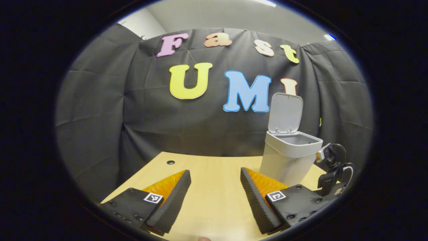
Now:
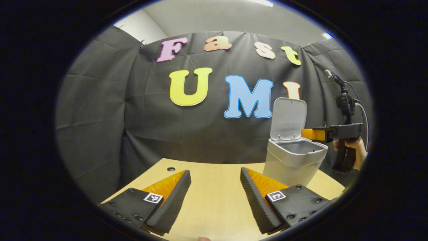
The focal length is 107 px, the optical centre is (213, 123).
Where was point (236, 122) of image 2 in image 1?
[235, 115]
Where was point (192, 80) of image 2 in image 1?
[192, 75]
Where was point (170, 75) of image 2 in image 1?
[170, 69]
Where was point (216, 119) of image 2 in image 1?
[215, 112]
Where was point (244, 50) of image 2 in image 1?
[244, 46]
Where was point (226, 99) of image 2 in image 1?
[225, 94]
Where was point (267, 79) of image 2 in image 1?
[265, 75]
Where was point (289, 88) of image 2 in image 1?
[286, 85]
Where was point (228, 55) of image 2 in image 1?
[228, 51]
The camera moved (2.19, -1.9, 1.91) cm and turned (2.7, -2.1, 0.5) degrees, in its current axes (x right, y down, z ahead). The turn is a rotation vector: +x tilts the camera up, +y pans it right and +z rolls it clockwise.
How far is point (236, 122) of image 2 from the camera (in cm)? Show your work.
Match in image 1: (235, 115)
Lens distortion: small
Corrected for the turn = (235, 115) rotated by (-2.7, 2.1, -0.5) degrees = (239, 120)
Disparity in x = 239 - 236 = 3 px, too small to triangulate
Depth by eye ≈ 71.6 cm
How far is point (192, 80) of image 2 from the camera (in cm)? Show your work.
Match in image 1: (192, 75)
Lens distortion: too large to triangulate
Depth by eye ≈ 72.5 cm
